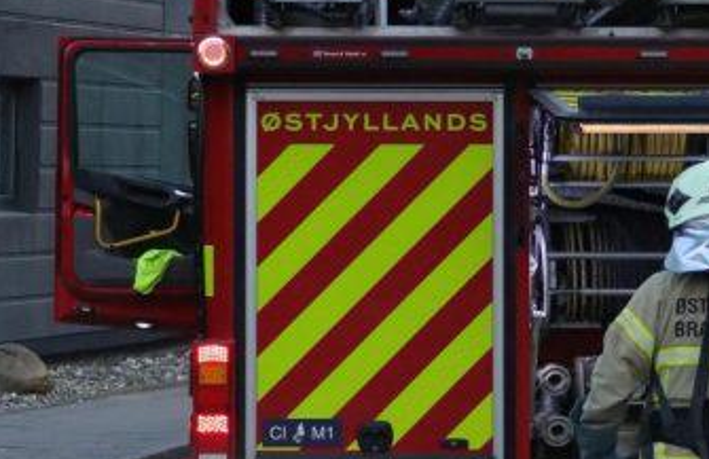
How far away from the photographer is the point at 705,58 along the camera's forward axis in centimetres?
972

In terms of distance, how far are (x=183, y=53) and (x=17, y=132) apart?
1153 cm

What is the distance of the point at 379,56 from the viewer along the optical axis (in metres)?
9.86

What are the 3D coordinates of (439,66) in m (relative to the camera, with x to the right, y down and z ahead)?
(0.34, -0.65, 9.86)

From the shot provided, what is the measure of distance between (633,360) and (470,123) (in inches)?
119

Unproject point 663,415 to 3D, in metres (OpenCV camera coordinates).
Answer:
(0.89, 0.54, 7.11)

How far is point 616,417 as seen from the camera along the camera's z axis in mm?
7132

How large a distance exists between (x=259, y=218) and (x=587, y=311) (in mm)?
1403

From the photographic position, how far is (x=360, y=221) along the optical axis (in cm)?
1009

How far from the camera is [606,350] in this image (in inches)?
285

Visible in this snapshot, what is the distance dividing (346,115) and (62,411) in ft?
31.6

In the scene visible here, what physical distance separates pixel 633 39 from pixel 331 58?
121 centimetres

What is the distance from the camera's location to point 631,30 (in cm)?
984

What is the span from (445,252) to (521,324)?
0.43 m

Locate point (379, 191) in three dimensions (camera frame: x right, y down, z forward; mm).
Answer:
(103, -155, 10071)

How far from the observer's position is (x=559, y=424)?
32.8 feet

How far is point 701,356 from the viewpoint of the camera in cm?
710

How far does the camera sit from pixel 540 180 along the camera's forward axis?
10.0 m
